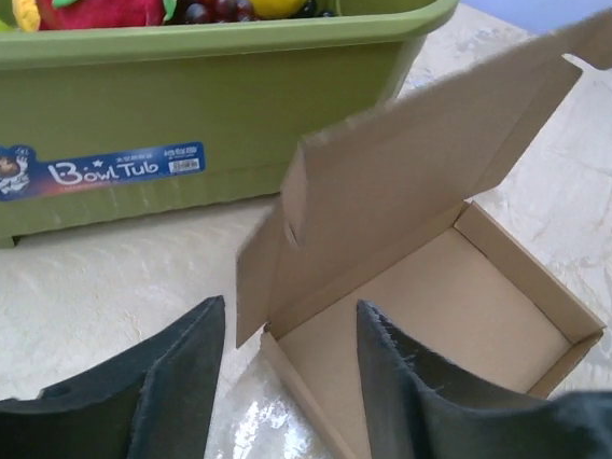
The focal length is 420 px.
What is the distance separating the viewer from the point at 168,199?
0.292 m

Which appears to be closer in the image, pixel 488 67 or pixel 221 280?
pixel 488 67

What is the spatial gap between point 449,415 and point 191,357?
0.068 m

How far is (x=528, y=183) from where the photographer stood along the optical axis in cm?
40.3

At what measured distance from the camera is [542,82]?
23.2cm

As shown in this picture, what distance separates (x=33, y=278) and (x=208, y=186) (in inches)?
5.29

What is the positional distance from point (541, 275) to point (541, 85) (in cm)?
14.5

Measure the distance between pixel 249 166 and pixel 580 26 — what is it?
0.197 meters

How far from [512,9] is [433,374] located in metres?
0.692

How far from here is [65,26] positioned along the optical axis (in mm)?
297

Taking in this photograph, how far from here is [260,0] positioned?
38.6 centimetres

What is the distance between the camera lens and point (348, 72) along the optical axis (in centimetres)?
23.9

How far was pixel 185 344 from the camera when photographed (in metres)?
0.100

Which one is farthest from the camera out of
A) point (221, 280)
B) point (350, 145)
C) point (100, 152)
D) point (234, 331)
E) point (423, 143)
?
point (221, 280)

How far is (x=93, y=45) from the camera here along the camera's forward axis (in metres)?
0.178

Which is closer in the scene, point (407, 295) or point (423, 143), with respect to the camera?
point (423, 143)

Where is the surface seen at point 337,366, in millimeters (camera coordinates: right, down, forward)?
(21, 92, 278)

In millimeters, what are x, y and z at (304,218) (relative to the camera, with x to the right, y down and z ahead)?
(0, -3, 134)

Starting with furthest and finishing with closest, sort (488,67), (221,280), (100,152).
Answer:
(221,280) > (100,152) > (488,67)

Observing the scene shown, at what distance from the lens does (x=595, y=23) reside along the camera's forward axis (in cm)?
20.3

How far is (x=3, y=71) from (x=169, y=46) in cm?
6.9

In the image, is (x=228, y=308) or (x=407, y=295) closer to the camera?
(x=228, y=308)

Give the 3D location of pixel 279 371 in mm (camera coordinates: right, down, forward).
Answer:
(-16, 87, 255)
